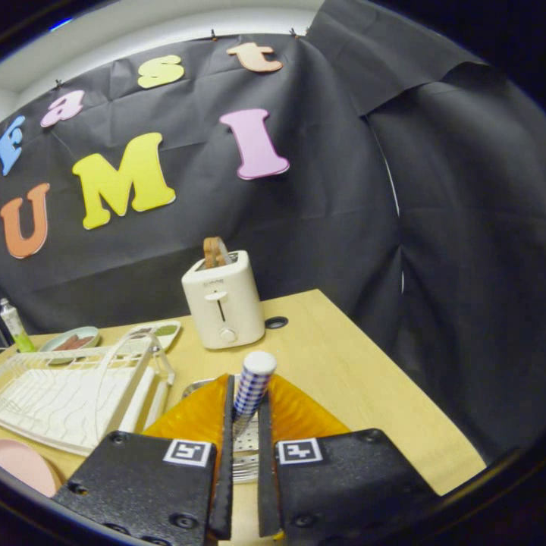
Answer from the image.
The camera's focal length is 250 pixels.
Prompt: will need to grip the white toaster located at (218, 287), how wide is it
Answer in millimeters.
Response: approximately 117 millimeters

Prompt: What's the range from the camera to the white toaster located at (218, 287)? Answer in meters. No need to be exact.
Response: approximately 0.38 meters

